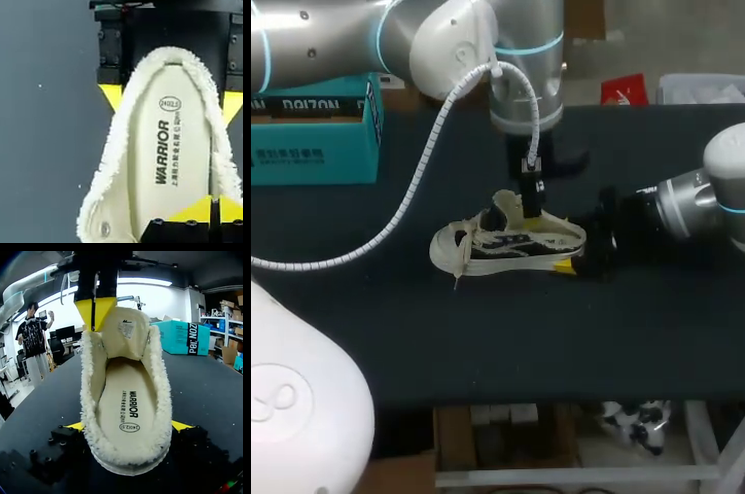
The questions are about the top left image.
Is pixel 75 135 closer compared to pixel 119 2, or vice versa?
pixel 119 2

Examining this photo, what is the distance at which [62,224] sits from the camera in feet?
0.790

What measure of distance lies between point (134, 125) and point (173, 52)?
0.063 metres

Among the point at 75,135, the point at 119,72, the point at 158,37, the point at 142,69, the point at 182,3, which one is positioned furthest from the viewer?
the point at 75,135

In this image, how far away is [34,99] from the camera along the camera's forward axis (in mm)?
252

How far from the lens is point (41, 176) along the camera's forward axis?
248 millimetres

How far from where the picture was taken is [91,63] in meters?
0.231

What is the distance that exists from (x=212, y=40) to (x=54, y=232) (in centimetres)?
25.7

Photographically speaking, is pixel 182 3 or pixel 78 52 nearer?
pixel 182 3

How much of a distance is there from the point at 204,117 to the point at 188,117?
0.042ft

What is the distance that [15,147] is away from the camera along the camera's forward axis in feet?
0.854

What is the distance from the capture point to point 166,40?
0.209 m

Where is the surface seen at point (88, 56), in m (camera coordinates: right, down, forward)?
(-0.036, -0.062, 0.233)

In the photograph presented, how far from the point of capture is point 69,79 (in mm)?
238

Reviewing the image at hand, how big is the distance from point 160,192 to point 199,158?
4.1cm

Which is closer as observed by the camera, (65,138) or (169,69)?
(169,69)

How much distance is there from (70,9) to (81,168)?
0.539 ft

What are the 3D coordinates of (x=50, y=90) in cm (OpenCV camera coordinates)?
(-7.7, -3.0, 24.5)

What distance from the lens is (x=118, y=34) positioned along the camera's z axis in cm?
17.8

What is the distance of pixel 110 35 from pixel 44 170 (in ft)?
0.499

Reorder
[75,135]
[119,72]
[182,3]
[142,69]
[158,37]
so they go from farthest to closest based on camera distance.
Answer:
[75,135] → [158,37] → [119,72] → [142,69] → [182,3]

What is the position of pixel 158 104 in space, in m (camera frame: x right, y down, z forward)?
(0.028, -0.013, 0.181)

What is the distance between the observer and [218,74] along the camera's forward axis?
194mm
